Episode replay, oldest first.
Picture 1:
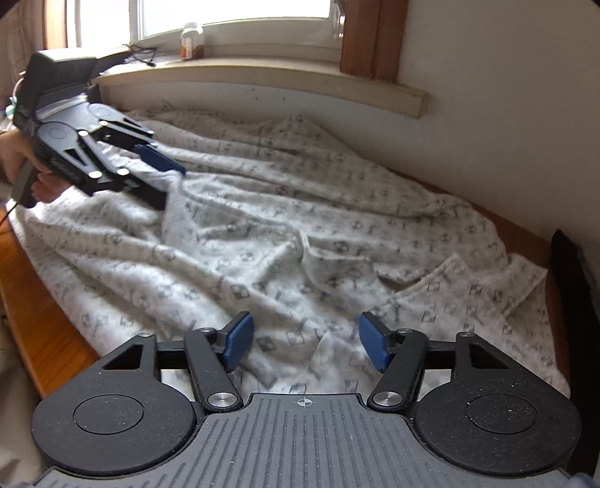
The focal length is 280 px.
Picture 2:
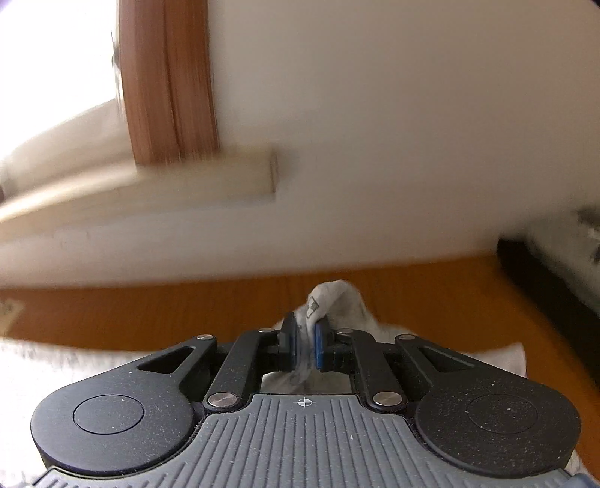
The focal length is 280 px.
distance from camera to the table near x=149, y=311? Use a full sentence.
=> The table near x=149, y=311 has a depth from the camera of 22.3 centimeters.
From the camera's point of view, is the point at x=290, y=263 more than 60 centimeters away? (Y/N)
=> N
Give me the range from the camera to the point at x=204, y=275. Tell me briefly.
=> The point at x=204, y=275 sits 26.1 centimeters from the camera.
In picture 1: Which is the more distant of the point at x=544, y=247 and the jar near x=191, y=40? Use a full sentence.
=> Looking at the point at x=544, y=247 and the jar near x=191, y=40, the one further back is the jar near x=191, y=40.
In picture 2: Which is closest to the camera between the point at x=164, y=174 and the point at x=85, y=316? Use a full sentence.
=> Between the point at x=85, y=316 and the point at x=164, y=174, the nearer to the camera turns out to be the point at x=164, y=174.
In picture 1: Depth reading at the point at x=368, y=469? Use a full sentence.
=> The point at x=368, y=469 lies at roughly 3.7 centimeters from the camera.
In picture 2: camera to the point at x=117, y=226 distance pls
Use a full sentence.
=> The picture puts the point at x=117, y=226 at a depth of 22.3 centimeters.
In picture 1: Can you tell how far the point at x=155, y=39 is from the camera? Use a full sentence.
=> The point at x=155, y=39 has a depth from the camera of 48.2 centimeters.
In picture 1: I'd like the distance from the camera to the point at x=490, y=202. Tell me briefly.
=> The point at x=490, y=202 is at a depth of 26.7 centimeters.
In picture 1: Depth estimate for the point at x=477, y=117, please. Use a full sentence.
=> Seen from the camera, the point at x=477, y=117 lies at a depth of 22.3 centimeters.
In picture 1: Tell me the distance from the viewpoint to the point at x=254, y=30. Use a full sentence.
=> The point at x=254, y=30 lies at roughly 37.9 centimeters from the camera.
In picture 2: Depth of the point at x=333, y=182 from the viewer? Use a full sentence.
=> From the lens, the point at x=333, y=182 is about 22.5 centimeters away.
